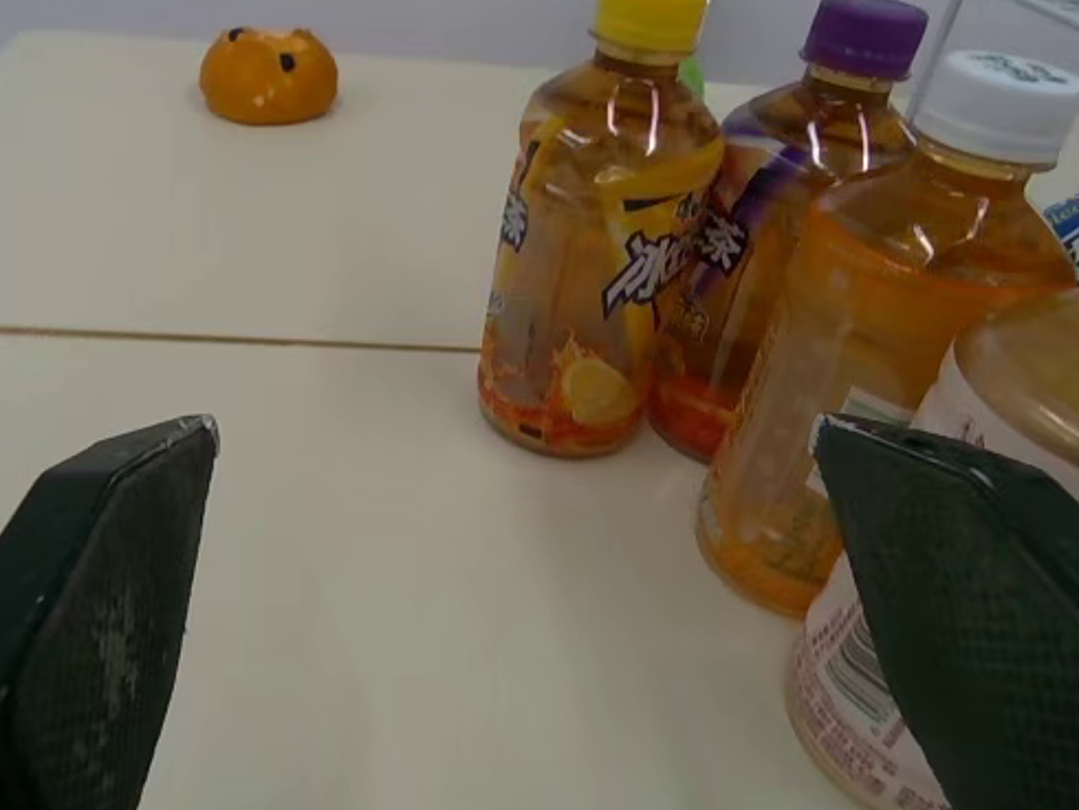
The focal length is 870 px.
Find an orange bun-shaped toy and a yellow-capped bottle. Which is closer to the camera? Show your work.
Orange bun-shaped toy: pixel (260, 78), depth ~ 50.7 cm
Yellow-capped bottle: pixel (619, 144), depth ~ 23.8 cm
Comparison: 23.8 < 50.7
Answer: yellow-capped bottle
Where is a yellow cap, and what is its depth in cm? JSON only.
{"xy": [648, 7], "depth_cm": 22.8}
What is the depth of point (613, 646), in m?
0.24
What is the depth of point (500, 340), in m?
0.29
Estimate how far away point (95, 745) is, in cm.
6.6
